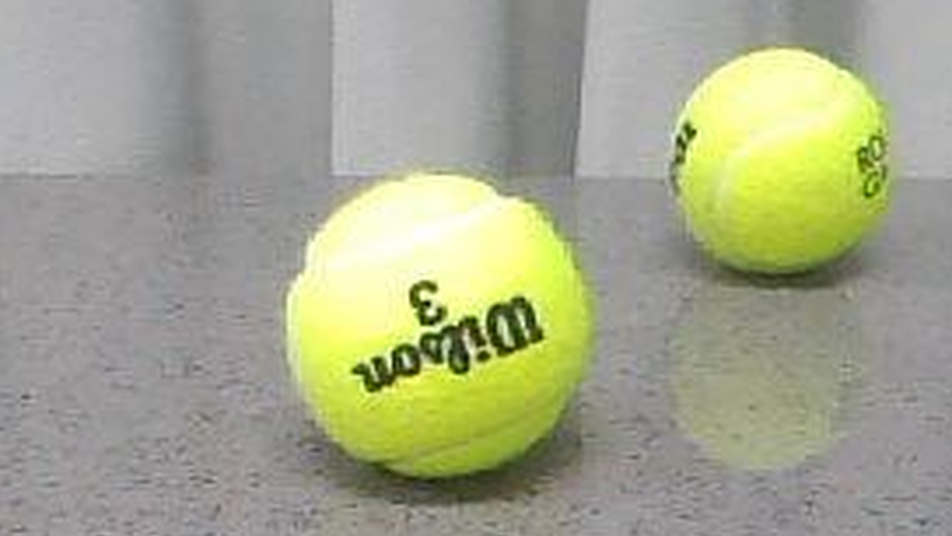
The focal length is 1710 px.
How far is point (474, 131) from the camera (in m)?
0.673
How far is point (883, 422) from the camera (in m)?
0.440
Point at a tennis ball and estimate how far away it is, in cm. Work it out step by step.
Position in the image: (442, 303)
Opposite edges: (301, 270), (576, 385)
Apparent size = sqrt((576 - 301)**2 + (385 - 270)**2) = 298 px
Actual size ~ 6.8 cm
Depth = focal length * actual size / apparent size = 1710 * 6.8 / 298 = 39.0 cm
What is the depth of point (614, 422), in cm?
44.2
